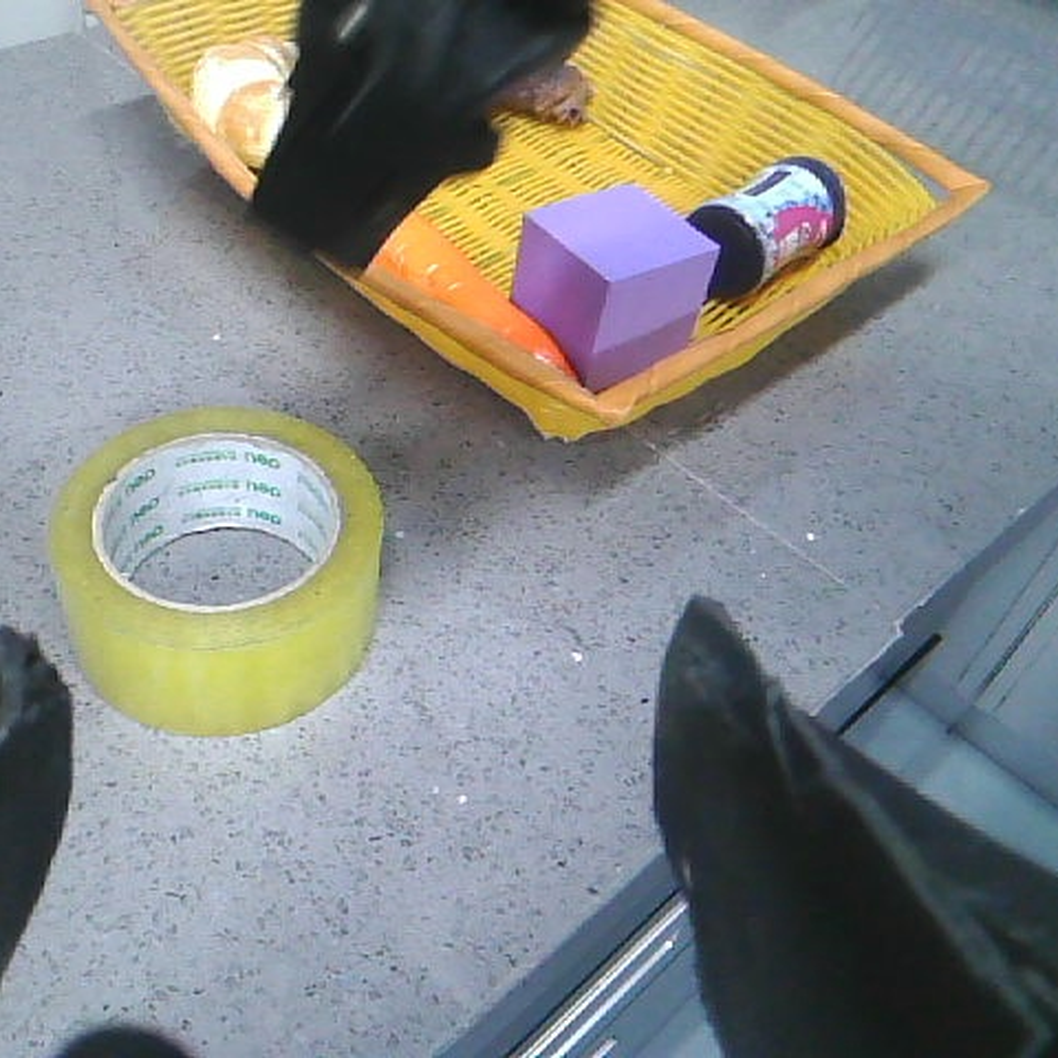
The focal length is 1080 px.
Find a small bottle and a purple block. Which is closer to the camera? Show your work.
Small bottle: pixel (785, 214), depth ~ 51.2 cm
Purple block: pixel (613, 274), depth ~ 43.3 cm
Compare the depths: 43.3 < 51.2
Answer: purple block
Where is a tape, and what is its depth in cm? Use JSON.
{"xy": [181, 666], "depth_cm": 33.1}
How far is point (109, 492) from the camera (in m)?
0.369
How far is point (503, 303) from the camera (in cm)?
47.4
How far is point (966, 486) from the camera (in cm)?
46.0
